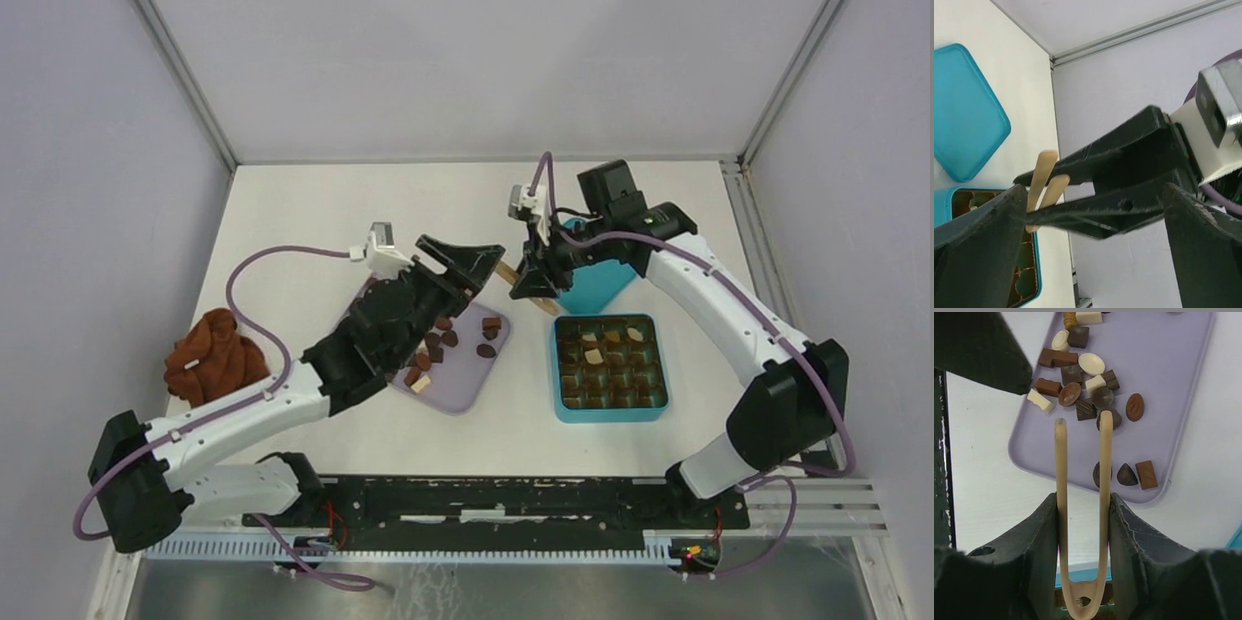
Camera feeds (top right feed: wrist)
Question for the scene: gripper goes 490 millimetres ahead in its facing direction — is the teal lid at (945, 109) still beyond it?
no
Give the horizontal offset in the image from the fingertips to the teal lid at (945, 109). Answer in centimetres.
23.3 left
